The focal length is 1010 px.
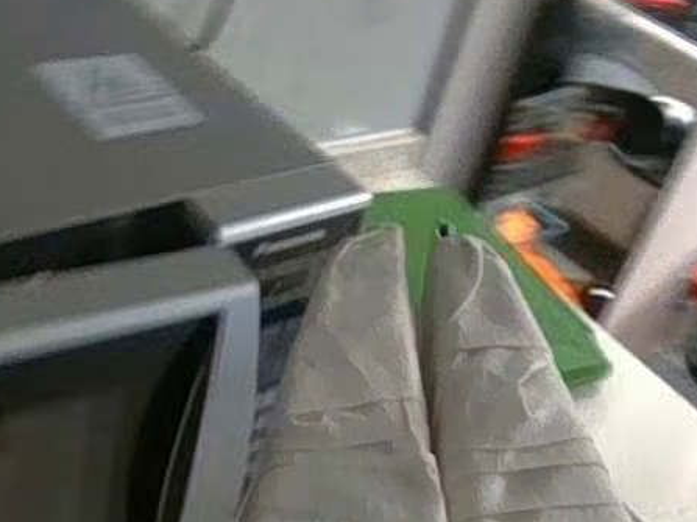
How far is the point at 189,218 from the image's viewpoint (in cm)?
48.7

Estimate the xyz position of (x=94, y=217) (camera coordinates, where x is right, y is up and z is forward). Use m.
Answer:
(-0.118, 0.020, 0.462)

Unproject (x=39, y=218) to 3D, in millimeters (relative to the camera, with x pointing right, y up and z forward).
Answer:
(-140, 19, 452)

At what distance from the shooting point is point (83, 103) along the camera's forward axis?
553 millimetres

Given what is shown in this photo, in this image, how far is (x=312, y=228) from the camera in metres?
0.505

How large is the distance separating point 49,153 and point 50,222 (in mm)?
64

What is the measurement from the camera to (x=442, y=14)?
1.118 meters

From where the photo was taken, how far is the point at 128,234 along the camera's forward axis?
47.9 cm

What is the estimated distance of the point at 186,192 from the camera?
1.619ft

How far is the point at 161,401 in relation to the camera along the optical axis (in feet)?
1.552

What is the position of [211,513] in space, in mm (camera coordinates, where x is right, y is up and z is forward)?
(-77, -141, 552)

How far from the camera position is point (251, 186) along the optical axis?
509 mm

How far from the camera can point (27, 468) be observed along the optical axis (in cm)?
44.4
